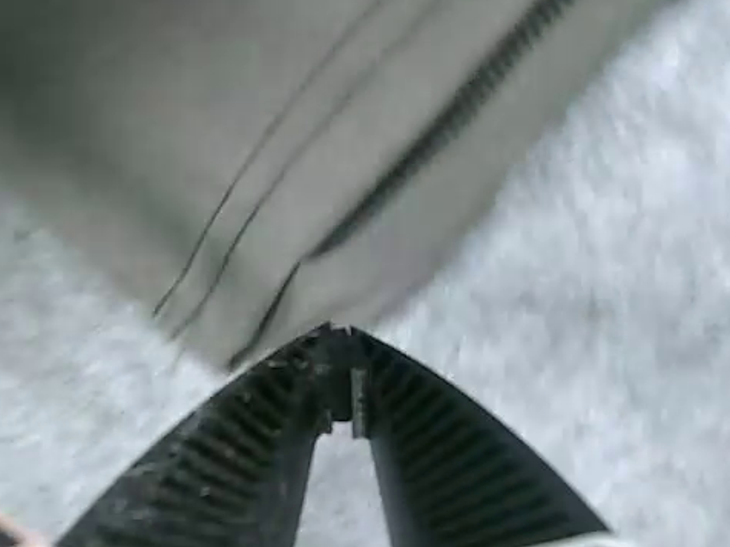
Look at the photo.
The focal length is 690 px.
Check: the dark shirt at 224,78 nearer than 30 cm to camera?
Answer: Yes.
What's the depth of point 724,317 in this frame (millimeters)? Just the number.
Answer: 166
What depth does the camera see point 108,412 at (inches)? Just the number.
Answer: 7.6
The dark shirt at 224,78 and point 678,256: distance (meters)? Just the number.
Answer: 0.110
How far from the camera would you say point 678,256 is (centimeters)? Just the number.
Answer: 15.9
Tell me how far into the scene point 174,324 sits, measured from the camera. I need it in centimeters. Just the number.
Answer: 17.9
